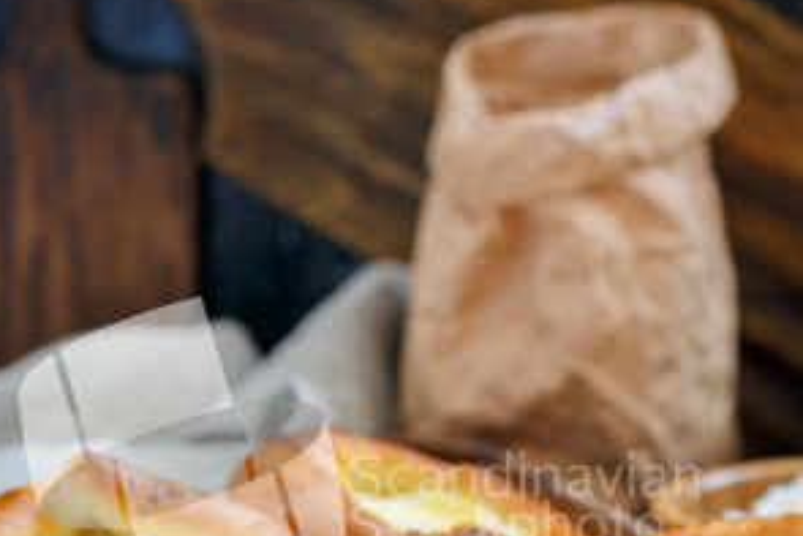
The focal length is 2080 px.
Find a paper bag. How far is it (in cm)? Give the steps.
Pixel: (581, 243)
Edge pixels: (570, 455), (597, 9)
Span in pixels = sqrt((597 - 570)^2 + (455 - 9)^2) = 447 px
Real span ≈ 18.1 cm
Distance = focal length * real span / span in pixels = 2080 * 18.1 / 447 = 84.2 cm
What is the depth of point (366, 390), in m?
0.898
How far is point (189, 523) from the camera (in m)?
0.565
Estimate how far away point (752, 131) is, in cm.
96.7
